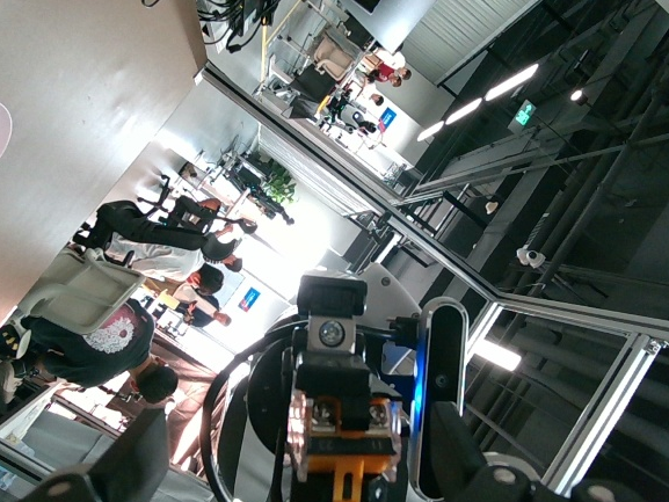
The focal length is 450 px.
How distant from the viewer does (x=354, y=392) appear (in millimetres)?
195

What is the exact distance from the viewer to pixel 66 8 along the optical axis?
64.5 centimetres

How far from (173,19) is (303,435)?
3.366 feet

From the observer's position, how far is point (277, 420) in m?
0.27

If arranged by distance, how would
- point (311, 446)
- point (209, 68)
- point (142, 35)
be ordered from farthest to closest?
point (209, 68)
point (142, 35)
point (311, 446)

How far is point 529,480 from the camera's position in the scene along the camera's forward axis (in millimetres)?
104

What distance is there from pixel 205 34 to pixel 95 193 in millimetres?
541

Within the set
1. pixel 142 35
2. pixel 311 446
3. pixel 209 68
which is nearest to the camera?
pixel 311 446

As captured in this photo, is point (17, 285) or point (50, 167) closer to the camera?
point (50, 167)

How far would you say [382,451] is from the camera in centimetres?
18.5

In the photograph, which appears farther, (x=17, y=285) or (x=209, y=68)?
(x=209, y=68)

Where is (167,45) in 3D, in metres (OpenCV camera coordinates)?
(-0.387, -0.476, 1.025)

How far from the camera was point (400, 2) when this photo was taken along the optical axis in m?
1.02

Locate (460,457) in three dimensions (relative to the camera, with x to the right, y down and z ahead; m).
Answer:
(0.033, 0.054, 0.117)

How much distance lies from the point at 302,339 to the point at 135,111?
1067 mm

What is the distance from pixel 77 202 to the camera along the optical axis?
1.16 m

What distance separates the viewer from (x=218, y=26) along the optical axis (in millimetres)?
1259

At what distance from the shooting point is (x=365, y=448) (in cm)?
18.5

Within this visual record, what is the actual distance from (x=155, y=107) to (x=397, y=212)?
791mm

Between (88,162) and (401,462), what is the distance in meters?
1.06

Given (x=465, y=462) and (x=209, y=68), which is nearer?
(x=465, y=462)

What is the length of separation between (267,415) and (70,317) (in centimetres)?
242.3

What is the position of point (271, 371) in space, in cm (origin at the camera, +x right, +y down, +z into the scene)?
(-3.8, 7.2, 27.0)
